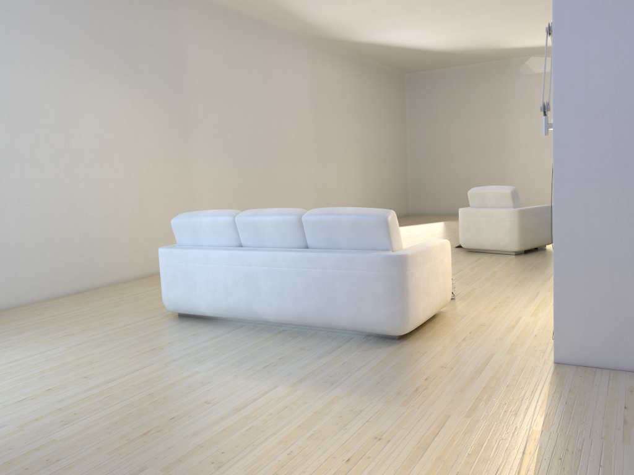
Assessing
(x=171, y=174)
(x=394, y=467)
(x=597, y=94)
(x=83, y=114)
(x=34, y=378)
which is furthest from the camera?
(x=171, y=174)

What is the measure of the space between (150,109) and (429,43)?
249 inches

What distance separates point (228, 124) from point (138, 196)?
6.52 feet

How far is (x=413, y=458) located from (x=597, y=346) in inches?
54.8

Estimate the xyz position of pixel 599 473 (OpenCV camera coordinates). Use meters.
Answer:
(0.97, 0.81, 1.89)

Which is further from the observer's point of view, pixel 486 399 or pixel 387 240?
pixel 387 240

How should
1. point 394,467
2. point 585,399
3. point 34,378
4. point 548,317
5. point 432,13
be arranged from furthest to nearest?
point 432,13, point 548,317, point 34,378, point 585,399, point 394,467

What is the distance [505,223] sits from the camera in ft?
22.0

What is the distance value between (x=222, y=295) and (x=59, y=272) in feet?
7.88

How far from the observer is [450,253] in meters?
4.09

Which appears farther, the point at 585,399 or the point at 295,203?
the point at 295,203

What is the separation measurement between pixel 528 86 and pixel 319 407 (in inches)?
465

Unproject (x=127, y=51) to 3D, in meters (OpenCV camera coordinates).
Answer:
(-2.16, -2.12, 6.26)

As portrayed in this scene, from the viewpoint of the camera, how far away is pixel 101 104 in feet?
19.6

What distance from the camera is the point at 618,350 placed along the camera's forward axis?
2811 mm

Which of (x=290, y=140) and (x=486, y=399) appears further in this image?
(x=290, y=140)

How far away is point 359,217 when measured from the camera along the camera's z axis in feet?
11.6

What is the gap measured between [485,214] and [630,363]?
424 centimetres

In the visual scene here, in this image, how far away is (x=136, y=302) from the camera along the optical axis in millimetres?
5078

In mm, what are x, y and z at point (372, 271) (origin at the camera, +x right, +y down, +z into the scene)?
(348, 216, 3447)

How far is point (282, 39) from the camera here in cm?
902

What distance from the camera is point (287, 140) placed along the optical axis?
9181 millimetres

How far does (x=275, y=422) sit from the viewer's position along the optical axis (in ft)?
7.91
